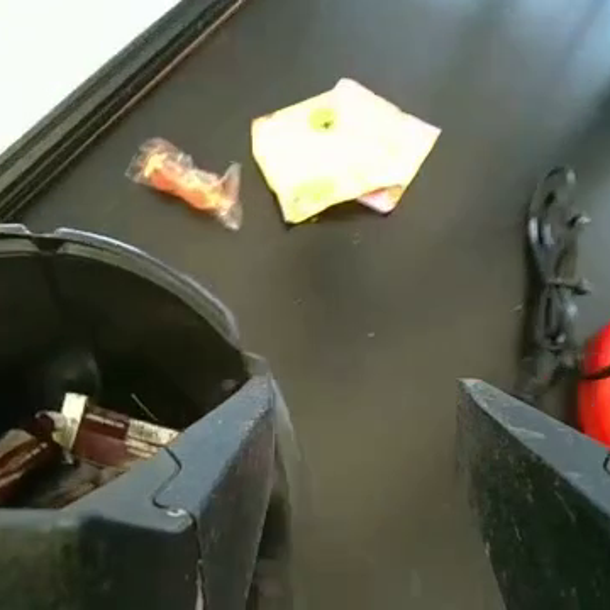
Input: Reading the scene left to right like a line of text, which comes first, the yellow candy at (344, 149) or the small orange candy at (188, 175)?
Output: The small orange candy.
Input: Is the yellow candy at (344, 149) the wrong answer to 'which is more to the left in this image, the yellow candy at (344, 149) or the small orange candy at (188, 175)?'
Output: Yes.
